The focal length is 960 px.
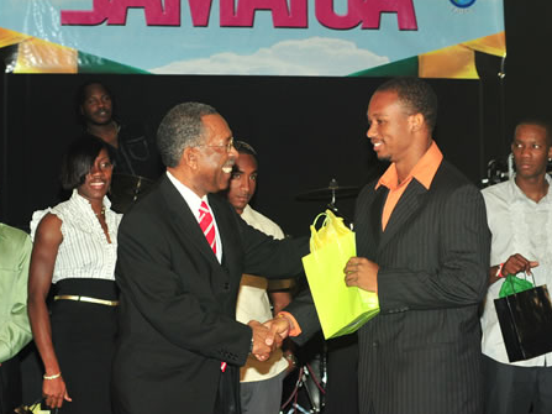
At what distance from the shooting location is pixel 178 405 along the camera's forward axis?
10.4ft

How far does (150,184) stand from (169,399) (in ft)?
9.46

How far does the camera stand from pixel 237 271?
11.2 feet

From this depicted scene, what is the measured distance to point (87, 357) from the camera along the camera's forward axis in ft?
14.6

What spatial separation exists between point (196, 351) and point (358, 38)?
4683mm

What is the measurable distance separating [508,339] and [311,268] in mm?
1592

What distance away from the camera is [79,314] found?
4.43 m

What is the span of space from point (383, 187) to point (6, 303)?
212cm

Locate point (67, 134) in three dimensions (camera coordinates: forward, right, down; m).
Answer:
(7.27, -1.60, -0.56)

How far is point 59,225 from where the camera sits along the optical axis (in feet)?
14.5

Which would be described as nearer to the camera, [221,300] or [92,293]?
[221,300]

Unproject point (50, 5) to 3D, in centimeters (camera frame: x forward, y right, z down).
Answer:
(715, -171, -152)

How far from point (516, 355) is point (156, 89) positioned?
3774 millimetres

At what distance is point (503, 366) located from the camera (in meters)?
4.78

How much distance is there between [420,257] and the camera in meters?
3.21

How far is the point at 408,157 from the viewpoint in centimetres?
333

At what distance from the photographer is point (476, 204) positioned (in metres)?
3.21

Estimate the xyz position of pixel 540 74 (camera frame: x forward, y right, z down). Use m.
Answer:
(7.61, 2.08, -1.04)

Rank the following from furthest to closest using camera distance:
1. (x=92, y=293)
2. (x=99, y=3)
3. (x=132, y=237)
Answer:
(x=99, y=3) → (x=92, y=293) → (x=132, y=237)

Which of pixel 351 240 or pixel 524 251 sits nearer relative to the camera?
pixel 351 240

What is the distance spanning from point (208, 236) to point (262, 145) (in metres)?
4.15

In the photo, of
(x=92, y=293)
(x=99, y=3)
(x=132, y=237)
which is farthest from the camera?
(x=99, y=3)
